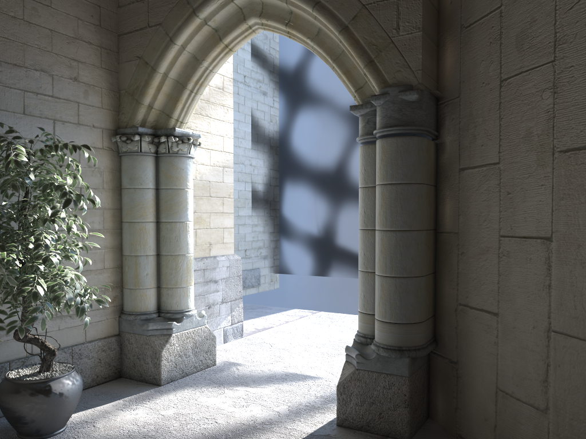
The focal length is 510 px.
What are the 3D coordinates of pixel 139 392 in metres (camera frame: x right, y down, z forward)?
(-0.98, 0.96, 3.26)

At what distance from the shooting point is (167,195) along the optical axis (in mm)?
3512

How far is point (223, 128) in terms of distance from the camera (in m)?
4.52

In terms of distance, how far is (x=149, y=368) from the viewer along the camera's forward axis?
3.42 metres

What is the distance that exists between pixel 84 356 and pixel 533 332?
2.68 m

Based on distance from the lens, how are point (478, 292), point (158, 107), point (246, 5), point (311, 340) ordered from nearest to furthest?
1. point (478, 292)
2. point (246, 5)
3. point (158, 107)
4. point (311, 340)

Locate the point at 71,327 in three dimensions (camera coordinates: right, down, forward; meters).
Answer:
(-1.42, 0.54, 3.23)

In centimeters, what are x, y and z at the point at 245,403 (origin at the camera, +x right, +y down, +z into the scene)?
(-28, 97, 305)

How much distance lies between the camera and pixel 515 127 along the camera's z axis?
212cm

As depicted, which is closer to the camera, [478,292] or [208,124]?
[478,292]

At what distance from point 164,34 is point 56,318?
193 cm

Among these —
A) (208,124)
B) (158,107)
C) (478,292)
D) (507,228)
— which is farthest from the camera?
(208,124)

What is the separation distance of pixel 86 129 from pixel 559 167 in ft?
9.08

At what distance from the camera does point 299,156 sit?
16.2 feet

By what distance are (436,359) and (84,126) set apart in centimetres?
260

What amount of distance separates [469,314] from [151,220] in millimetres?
2171

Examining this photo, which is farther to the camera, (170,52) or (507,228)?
(170,52)

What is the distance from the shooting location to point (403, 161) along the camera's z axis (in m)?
2.49

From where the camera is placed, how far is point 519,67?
6.87 ft

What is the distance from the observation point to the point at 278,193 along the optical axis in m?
5.08

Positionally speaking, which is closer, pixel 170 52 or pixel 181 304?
pixel 170 52

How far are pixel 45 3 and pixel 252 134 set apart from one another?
2447 mm

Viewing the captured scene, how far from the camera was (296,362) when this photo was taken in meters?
3.95
